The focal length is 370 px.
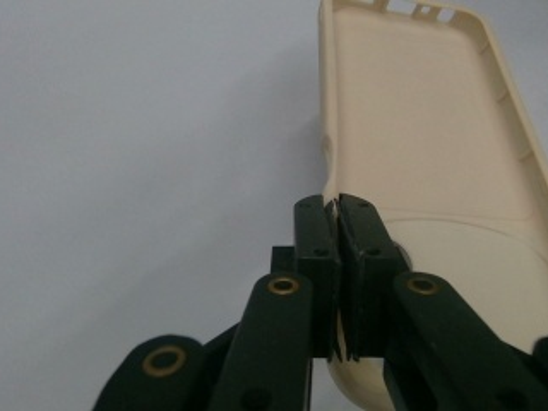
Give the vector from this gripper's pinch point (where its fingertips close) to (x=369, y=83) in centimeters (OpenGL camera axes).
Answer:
(2.2, 5.6, -3.4)

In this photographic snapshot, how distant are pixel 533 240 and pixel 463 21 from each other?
116 mm

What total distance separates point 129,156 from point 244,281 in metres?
0.093

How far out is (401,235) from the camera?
0.104 meters

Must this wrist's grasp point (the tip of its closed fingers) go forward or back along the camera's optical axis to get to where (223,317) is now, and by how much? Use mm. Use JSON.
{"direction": "forward", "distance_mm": 43}

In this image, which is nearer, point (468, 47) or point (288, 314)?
point (288, 314)

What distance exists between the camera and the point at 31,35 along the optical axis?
25.1 centimetres

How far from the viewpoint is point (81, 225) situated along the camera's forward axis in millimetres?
180

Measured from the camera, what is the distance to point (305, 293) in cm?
6.7

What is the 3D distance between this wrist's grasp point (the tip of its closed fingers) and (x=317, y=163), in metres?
0.085

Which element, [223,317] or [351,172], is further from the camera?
[223,317]

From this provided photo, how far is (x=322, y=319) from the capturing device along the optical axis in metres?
0.075

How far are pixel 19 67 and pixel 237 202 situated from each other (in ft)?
0.559

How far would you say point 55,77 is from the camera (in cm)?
23.0

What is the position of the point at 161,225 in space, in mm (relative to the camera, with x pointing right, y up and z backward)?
(-53, -9, -178)

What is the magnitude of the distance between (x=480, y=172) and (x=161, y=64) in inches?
7.63

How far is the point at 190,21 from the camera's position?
0.830 ft

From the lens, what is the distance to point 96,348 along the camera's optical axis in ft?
0.501

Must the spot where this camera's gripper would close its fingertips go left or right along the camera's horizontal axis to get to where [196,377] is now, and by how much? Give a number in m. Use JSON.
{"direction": "left", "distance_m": 0.027}

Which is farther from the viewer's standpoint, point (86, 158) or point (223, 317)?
point (86, 158)

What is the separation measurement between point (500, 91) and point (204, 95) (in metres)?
0.153

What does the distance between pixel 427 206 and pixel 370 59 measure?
77mm

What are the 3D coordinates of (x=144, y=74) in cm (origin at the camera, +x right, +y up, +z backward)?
(-7.8, 8.0, -22.9)

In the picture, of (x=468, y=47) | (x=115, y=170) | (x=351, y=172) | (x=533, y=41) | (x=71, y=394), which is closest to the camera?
(x=351, y=172)

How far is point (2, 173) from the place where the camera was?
0.646 ft

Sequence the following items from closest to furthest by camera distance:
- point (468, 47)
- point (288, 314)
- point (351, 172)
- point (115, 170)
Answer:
point (288, 314)
point (351, 172)
point (468, 47)
point (115, 170)

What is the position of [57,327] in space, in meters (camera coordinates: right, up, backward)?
(-0.089, -0.051, -0.157)
